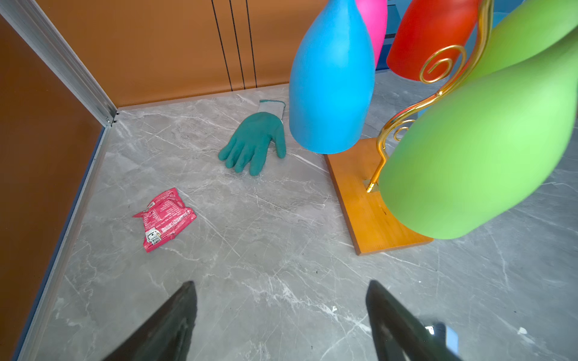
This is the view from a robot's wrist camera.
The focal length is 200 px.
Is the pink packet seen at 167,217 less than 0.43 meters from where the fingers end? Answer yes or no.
Yes.
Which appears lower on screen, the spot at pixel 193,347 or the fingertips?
The spot at pixel 193,347 is lower in the image.
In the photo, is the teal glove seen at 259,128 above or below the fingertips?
The teal glove seen at 259,128 appears above the fingertips in the photo.
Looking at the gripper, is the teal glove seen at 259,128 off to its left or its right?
My answer: left.
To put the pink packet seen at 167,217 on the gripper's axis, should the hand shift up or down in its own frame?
Move the gripper down.
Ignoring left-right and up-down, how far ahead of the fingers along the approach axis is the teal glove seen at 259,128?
389 millimeters.
